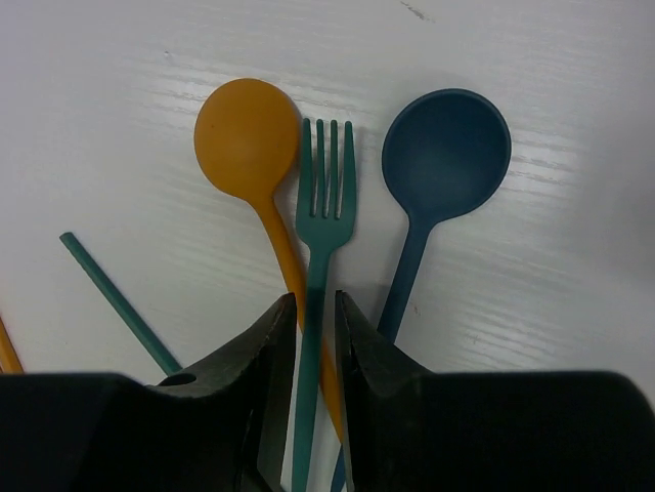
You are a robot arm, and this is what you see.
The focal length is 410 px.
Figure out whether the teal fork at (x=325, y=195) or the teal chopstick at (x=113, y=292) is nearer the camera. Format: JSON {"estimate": "teal fork"}
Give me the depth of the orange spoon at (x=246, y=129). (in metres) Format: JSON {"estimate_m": 0.147}
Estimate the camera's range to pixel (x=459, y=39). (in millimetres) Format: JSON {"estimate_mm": 134}
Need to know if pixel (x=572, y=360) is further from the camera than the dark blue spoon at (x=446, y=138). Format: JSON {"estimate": true}
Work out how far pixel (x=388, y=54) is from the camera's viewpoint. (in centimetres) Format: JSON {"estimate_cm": 13.9}
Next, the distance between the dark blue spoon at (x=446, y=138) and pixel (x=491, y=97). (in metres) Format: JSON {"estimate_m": 0.024}
